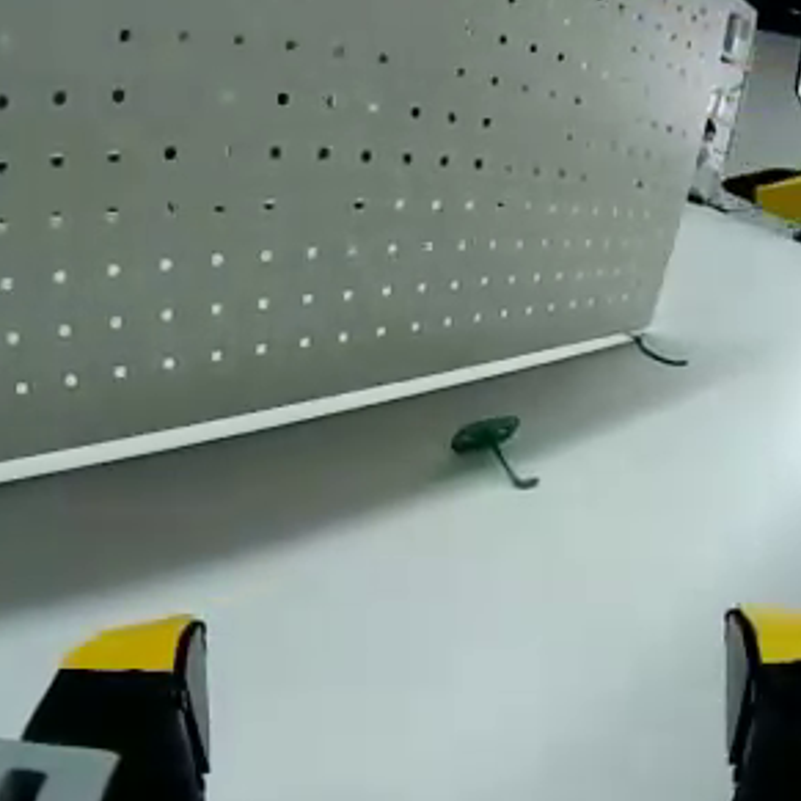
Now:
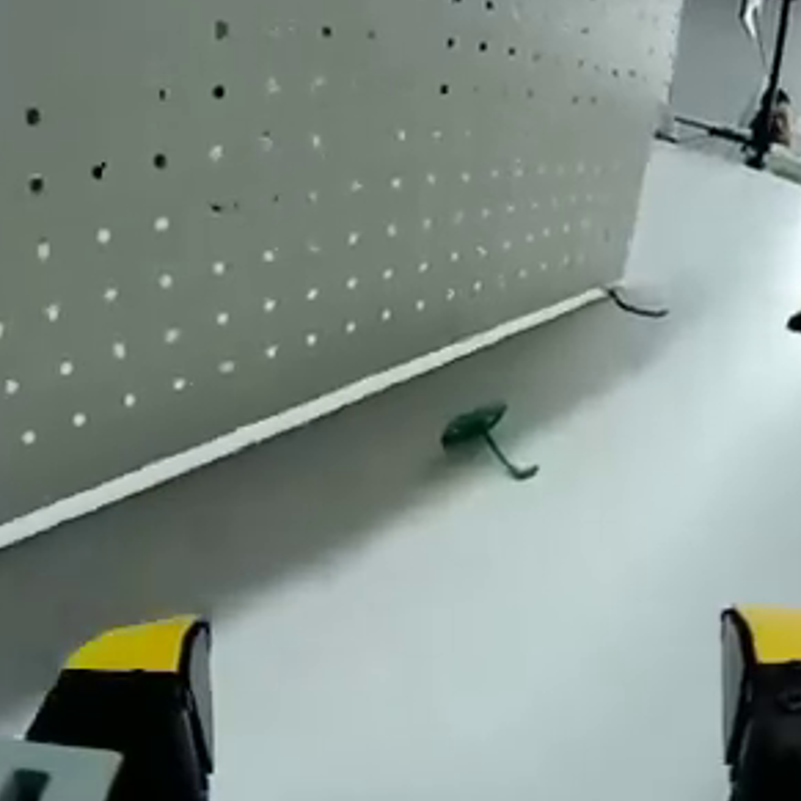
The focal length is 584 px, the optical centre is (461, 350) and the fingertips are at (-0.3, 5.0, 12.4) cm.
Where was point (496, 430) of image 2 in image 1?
[507, 443]
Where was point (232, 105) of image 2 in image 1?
[293, 113]
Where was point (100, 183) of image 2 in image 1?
[170, 164]
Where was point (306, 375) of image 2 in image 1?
[335, 370]
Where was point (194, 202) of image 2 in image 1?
[250, 194]
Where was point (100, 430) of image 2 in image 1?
[137, 386]
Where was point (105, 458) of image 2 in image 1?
[138, 413]
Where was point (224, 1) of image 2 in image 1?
[292, 19]
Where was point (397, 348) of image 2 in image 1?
[423, 359]
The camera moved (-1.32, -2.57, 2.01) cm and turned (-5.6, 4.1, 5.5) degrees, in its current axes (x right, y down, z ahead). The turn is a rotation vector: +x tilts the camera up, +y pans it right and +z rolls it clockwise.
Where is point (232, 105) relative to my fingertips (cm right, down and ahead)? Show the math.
In image 1: (293, 113)
Lens distortion: too large to triangulate
Depth by eye ≈ 21.2 cm
Right of the camera ≈ -9.4 cm
Down from the camera ≈ -10.0 cm
From the fingertips = (right, down, depth) − fingertips = (-9.4, -10.0, 21.2) − (-0.3, 5.0, 12.4) = (-9.1, -15.0, 8.8) cm
Between the fingers? no
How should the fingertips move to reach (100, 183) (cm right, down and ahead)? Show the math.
In image 1: (170, 164)
Lens distortion: too large to triangulate
Depth by eye ≈ 18.5 cm
Right of the camera ≈ -13.7 cm
Down from the camera ≈ -6.4 cm
From the fingertips = (right, down, depth) − fingertips = (-13.7, -6.4, 18.5) − (-0.3, 5.0, 12.4) = (-13.4, -11.4, 6.1) cm
Between the fingers? no
